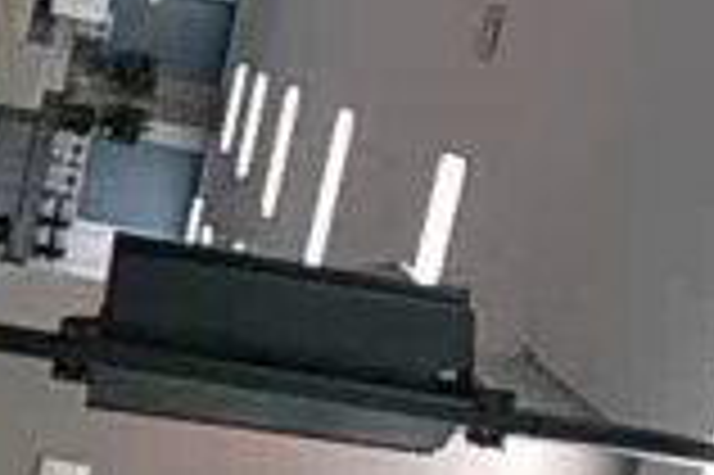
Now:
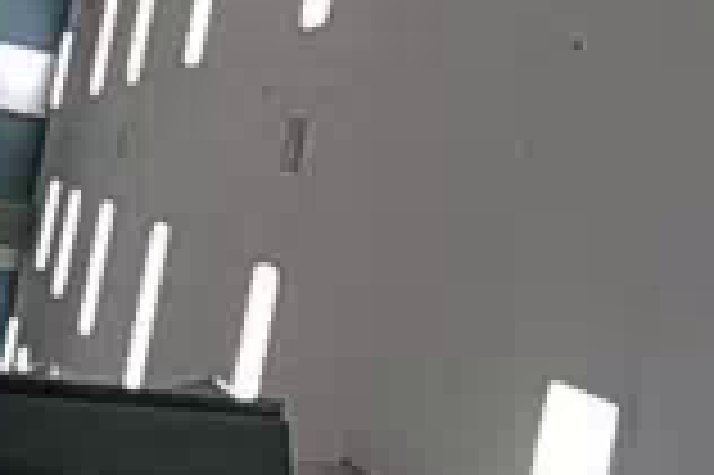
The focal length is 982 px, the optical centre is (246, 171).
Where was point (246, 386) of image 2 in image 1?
[427, 271]
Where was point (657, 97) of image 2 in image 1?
out of view
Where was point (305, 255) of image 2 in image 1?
[493, 146]
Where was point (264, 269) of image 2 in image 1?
[450, 158]
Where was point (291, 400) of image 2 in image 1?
[475, 289]
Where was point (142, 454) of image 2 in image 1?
[324, 330]
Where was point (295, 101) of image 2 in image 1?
out of view
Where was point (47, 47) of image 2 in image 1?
out of view
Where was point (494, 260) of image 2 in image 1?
[704, 159]
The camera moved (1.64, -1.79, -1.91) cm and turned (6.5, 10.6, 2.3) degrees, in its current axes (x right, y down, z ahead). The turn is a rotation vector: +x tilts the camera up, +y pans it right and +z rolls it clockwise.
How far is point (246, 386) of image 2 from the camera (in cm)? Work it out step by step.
Same point in image 1: (427, 271)
Lens distortion: small
With the camera's turn undone = (427, 271) rotated by (-6.5, -10.6, -2.3) degrees = (251, 379)
Parallax in y = 379 − 386 = -7 px, too small to triangulate
Depth by eye ≈ 435.4 cm
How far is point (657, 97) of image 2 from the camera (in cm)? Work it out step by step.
Same point in image 1: out of view, so can't triangulate
Depth by eye ≈ 220.9 cm
